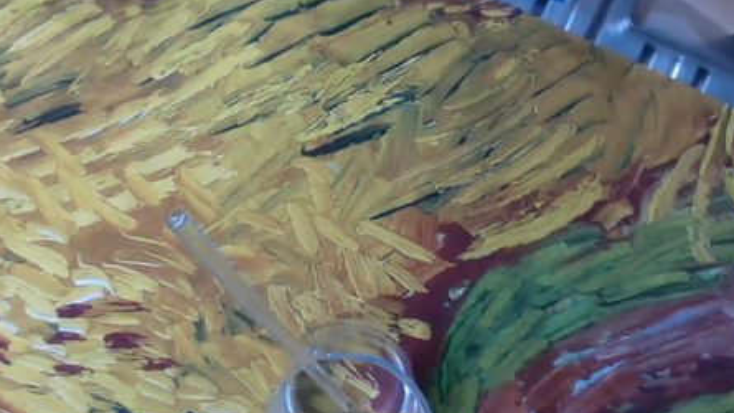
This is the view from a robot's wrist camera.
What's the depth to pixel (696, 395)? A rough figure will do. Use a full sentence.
In this image, the depth of pixel (696, 395) is roughly 51 centimeters.
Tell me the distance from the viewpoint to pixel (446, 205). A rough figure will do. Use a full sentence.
From the lens, pixel (446, 205) is about 51 centimeters away.
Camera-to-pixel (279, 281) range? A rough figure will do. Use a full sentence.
Measured from the camera, pixel (279, 281) is 51 centimeters away.
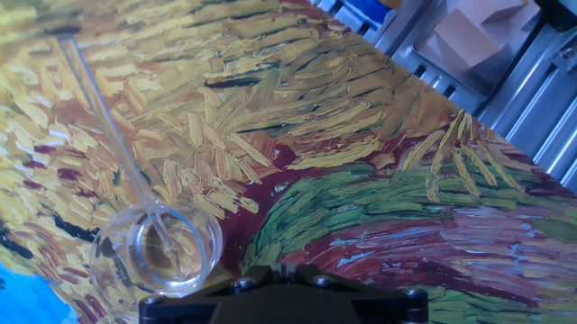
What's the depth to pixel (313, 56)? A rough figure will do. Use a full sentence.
In this image, the depth of pixel (313, 56) is roughly 46 centimeters.
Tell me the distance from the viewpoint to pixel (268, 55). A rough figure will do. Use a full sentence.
From the lens, pixel (268, 55) is about 46 centimeters away.
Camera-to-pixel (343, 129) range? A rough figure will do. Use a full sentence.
Measured from the camera, pixel (343, 129) is 45 centimeters away.
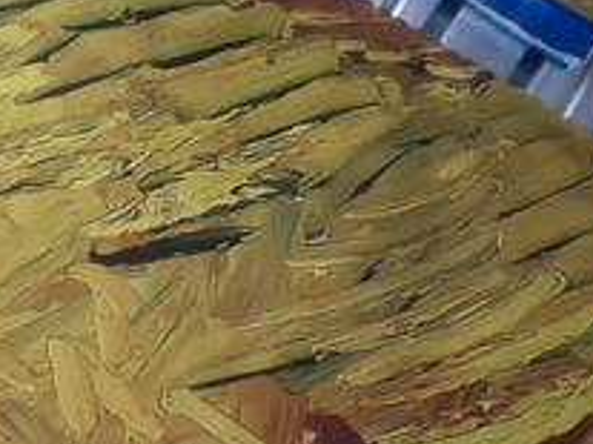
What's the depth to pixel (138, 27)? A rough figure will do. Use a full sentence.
In this image, the depth of pixel (138, 27) is roughly 51 centimeters.
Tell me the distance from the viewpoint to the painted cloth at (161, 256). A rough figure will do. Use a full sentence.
From the lens, the painted cloth at (161, 256) is about 50 centimeters away.
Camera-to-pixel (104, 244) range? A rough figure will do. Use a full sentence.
Measured from the camera, pixel (104, 244) is 50 centimeters away.
